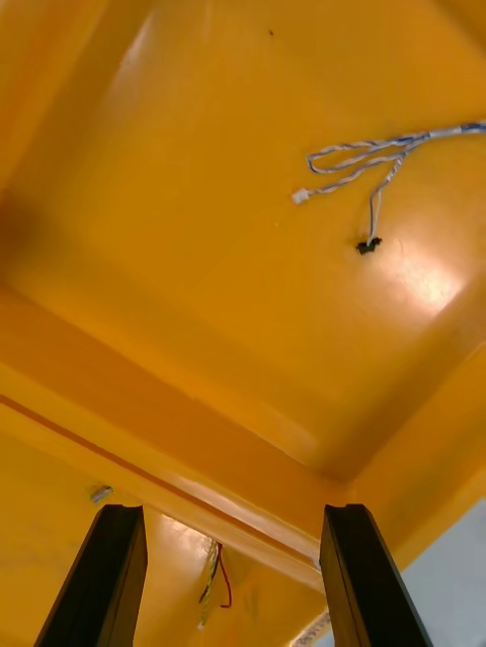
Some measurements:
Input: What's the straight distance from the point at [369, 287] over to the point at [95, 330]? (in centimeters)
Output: roughly 17.5 cm
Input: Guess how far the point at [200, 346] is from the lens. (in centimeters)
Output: Roughly 26.0 cm from the viewpoint.
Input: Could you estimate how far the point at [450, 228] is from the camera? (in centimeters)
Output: The point at [450, 228] sits about 24.3 cm away.
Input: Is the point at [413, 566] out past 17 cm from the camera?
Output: yep
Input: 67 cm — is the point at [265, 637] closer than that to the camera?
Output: yep
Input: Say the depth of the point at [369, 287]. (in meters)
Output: The point at [369, 287] sits about 0.252 m away.
